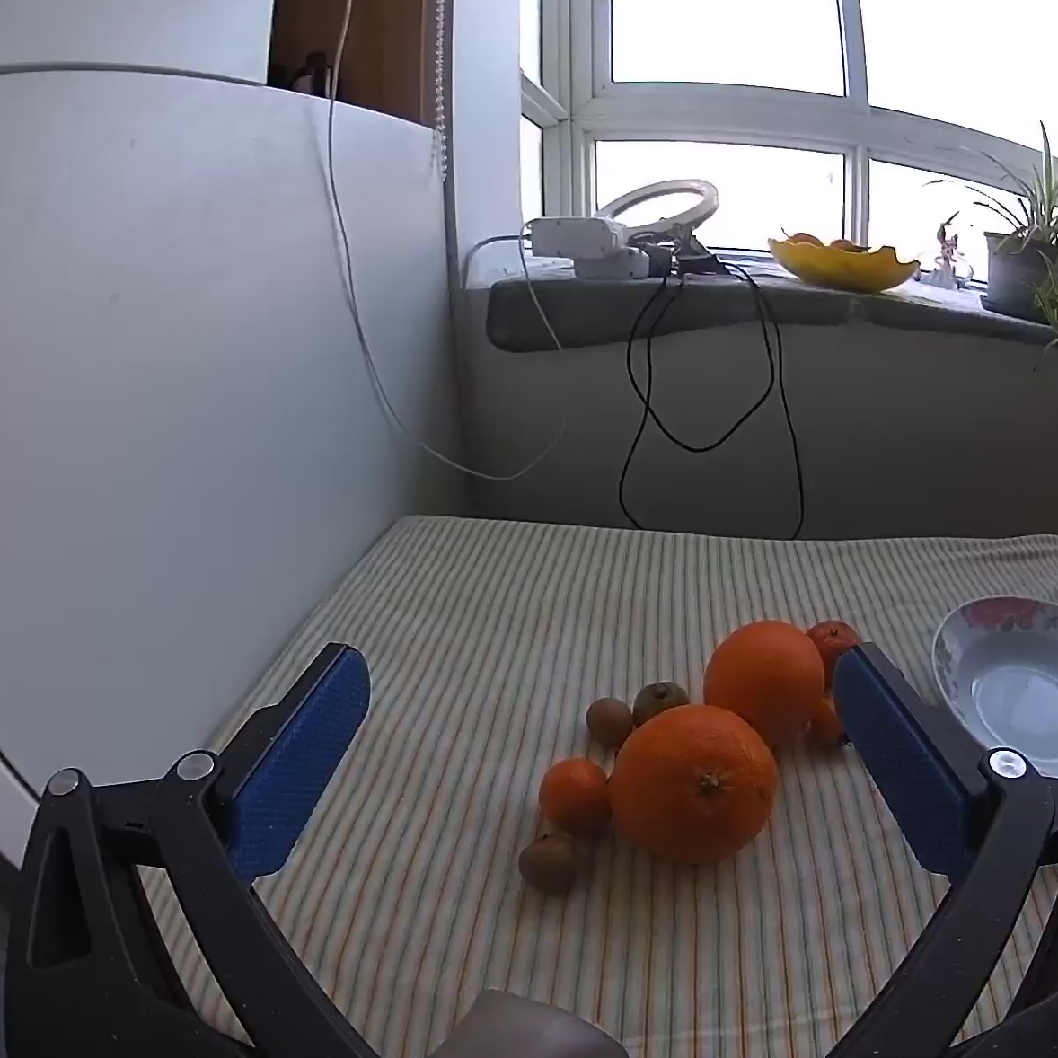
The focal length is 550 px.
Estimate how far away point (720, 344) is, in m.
0.595
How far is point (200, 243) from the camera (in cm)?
23.9
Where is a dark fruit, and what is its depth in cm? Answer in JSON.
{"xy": [660, 695], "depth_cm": 27.9}
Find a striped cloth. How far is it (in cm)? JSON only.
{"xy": [490, 630], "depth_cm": 36.8}
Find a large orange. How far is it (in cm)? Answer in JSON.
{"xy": [691, 788], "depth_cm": 19.4}
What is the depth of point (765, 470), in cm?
65.2
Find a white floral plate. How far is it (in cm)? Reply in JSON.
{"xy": [1029, 674], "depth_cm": 27.7}
